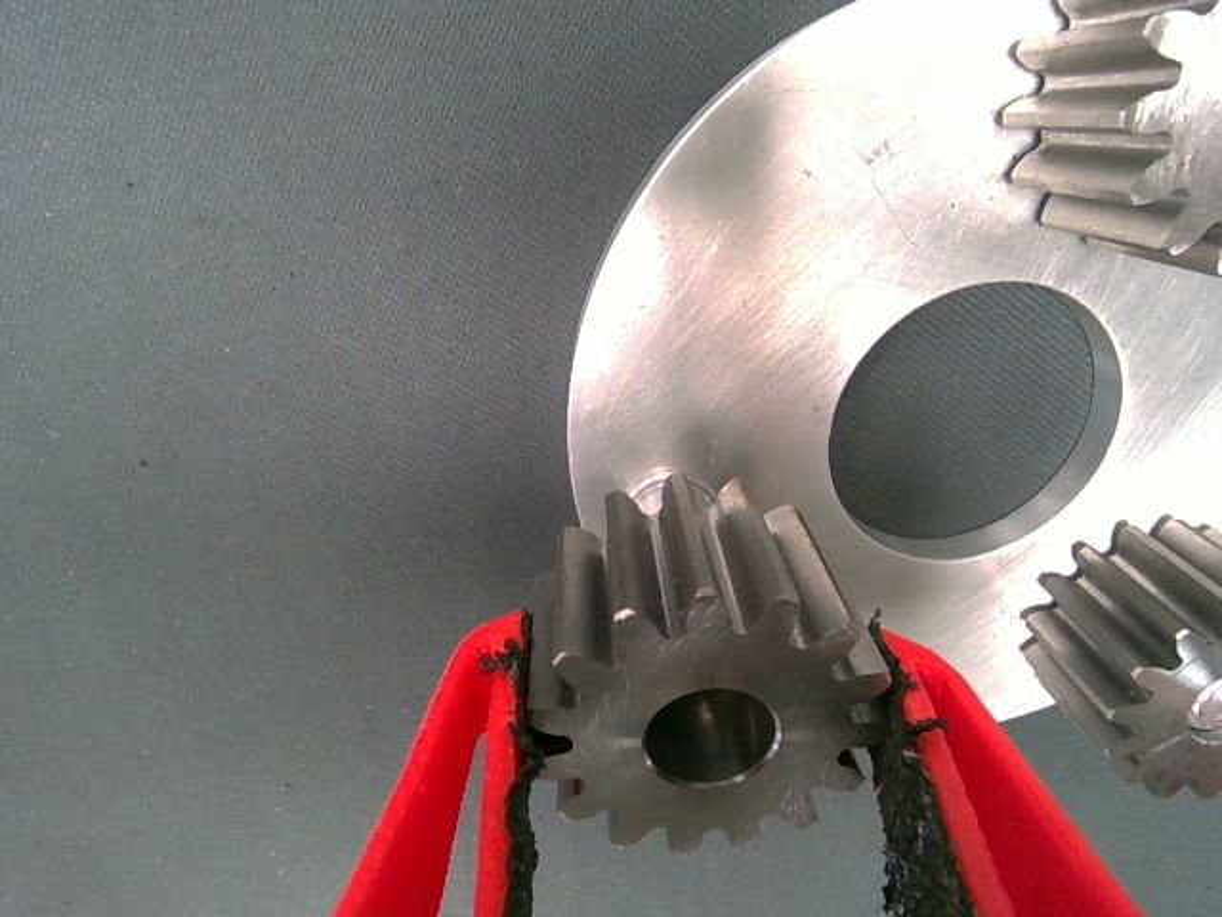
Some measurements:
Q1. How much distance separates the camera from the round silver plate? A rough figure will do. Don't use digits.
A1. One hundred six millimetres.

Q2. Tell me the width of the small gear located at column 707, row 669 in the real world. A rough figure will do. Don't use digits.
A2. Thirty-six millimetres.

